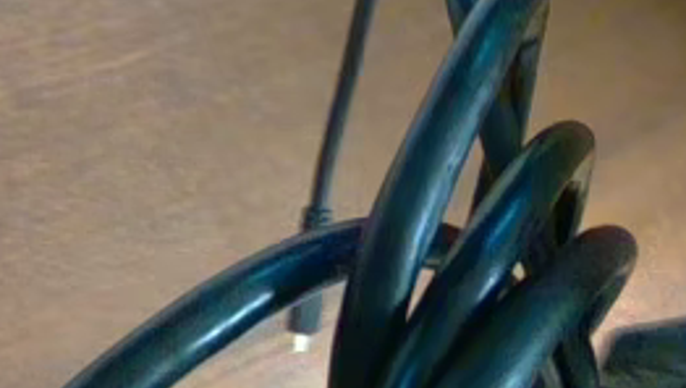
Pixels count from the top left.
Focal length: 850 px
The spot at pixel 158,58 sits 47.6 cm from the camera.
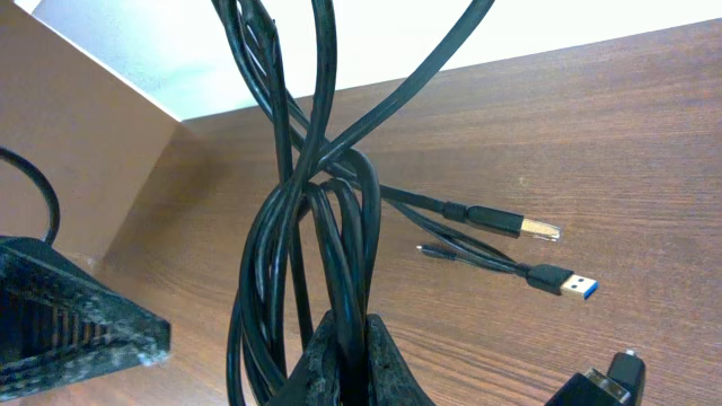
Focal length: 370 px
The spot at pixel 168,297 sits 65.9 cm from the camera.
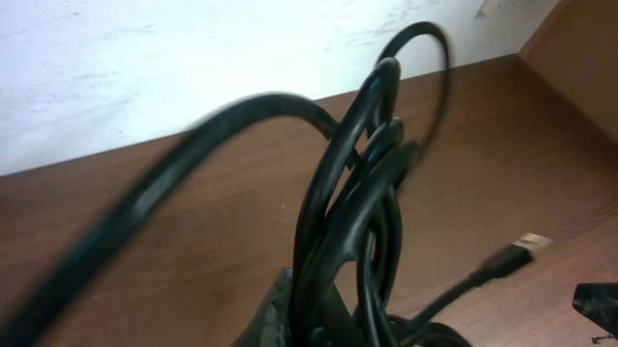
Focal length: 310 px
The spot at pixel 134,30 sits 38.3 cm from the camera.
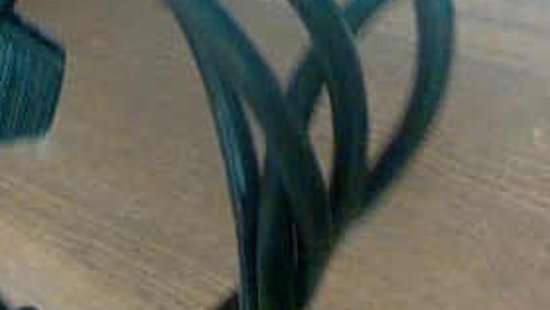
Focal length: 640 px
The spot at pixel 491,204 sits 43.1 cm from the camera.
